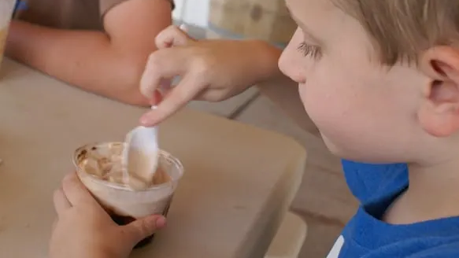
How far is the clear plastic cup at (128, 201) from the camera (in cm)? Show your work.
Opposite edges: (75, 171), (183, 171)
Physical size: about 10.0 cm
Apparent size = 183 - 75 = 108 px
Focal length: about 620 px
Distance = focal length * physical size / apparent size = 620 * 10.0 / 108 = 57.4 cm
